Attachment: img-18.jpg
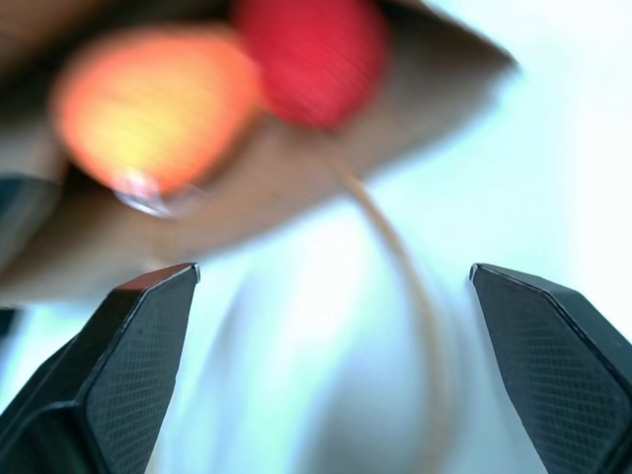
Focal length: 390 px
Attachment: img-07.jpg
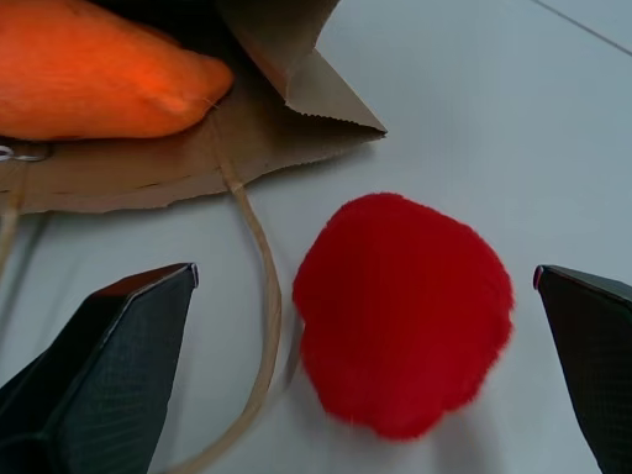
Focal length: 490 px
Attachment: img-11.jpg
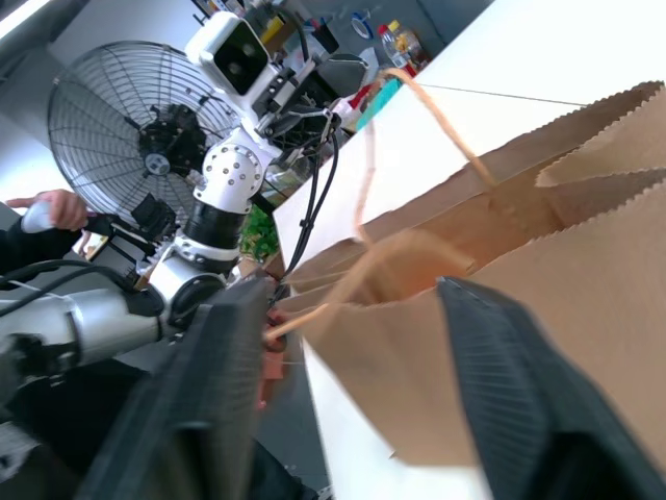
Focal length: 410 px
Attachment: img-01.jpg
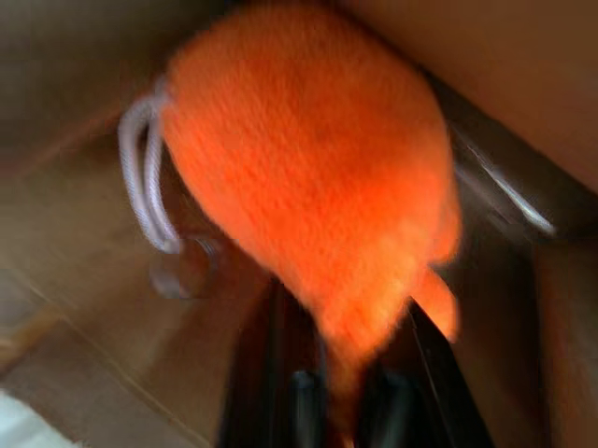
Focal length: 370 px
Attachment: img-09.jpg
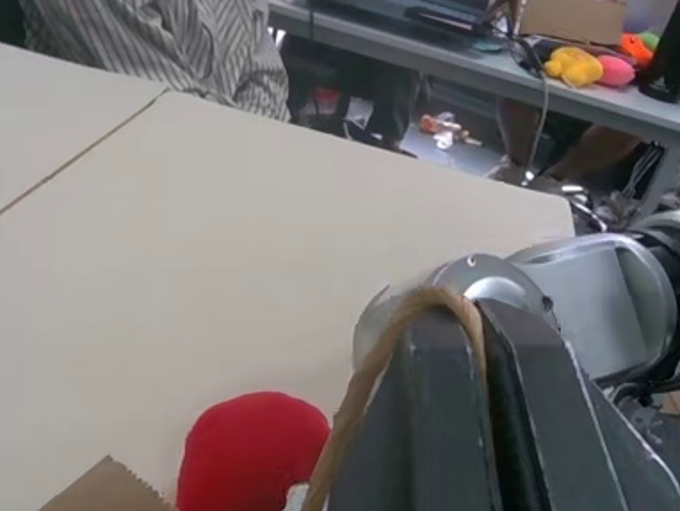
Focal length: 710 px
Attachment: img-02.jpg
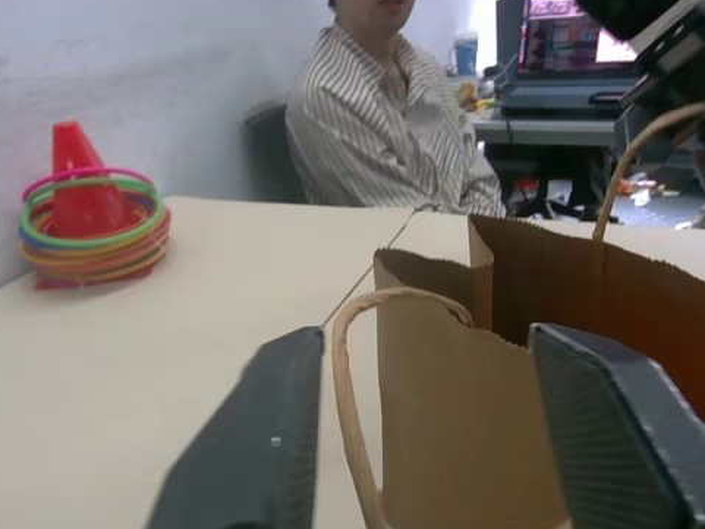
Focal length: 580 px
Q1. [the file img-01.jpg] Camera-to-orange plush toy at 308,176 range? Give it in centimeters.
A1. 6.6 cm

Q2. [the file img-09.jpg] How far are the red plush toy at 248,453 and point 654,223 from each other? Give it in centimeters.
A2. 21.5 cm

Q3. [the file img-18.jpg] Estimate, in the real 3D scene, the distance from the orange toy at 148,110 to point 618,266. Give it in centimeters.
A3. 14.8 cm

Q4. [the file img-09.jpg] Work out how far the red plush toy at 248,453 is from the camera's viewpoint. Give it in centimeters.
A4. 28.3 cm

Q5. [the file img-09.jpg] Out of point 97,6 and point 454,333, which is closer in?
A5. Point 454,333

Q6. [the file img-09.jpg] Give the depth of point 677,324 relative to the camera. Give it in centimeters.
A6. 29.1 cm

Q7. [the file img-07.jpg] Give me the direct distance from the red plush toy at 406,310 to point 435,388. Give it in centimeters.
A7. 1.9 cm

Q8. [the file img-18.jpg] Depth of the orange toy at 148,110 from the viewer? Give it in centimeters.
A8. 13.2 cm

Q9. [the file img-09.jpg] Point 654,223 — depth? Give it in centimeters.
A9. 32.9 cm

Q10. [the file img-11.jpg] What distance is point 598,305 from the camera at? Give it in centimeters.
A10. 12.7 cm

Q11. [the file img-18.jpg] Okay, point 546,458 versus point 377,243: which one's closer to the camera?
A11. Point 546,458

